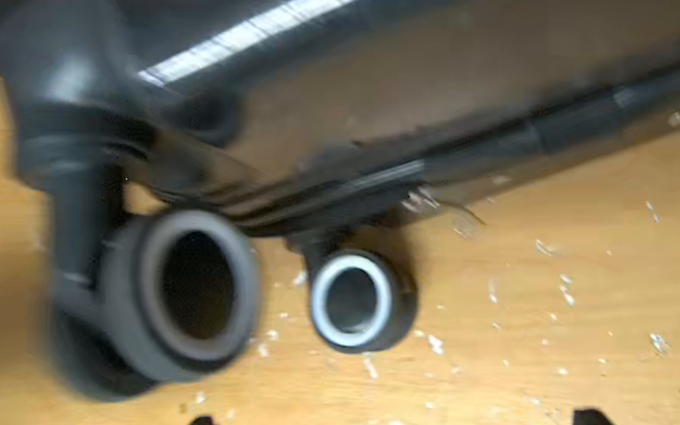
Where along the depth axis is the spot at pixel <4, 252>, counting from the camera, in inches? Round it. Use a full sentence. The distance between the lens and the spot at pixel <4, 252> is 20 in.
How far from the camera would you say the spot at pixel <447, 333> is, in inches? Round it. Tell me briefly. The depth of the spot at pixel <447, 333> is 12 in.
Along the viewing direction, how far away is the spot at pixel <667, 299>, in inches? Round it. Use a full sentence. Relative to the camera, the spot at pixel <667, 299> sits at a depth of 11 in.
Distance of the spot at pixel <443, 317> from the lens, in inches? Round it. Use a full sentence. Relative to the camera, the spot at pixel <443, 317> sits at a depth of 13 in.
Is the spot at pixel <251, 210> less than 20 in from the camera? Yes.
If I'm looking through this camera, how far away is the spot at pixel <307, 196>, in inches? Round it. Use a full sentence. The image puts the spot at pixel <307, 196> at a depth of 8 in.
